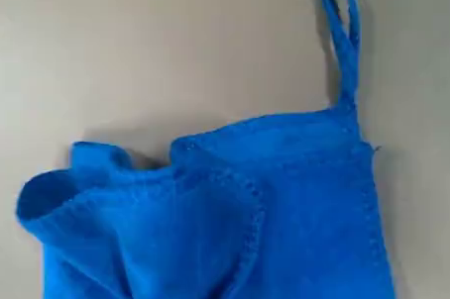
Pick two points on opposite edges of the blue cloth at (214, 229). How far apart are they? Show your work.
Real span ~ 13.4 cm
Opposite edges: (44, 255), (376, 205)
Span in pixels = sqrt((376 - 44)**2 + (255 - 205)**2) = 336 px
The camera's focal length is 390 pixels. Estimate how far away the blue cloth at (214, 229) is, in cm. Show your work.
Distance from the camera = focal length * real span / span in pixels = 390 * 13.4 / 336 = 15.6 cm
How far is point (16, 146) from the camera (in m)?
0.165
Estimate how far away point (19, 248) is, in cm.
17.1
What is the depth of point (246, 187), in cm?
14.4
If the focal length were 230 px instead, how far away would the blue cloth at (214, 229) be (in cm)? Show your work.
Distance from the camera = focal length * real span / span in pixels = 230 * 13.4 / 336 = 9.2 cm
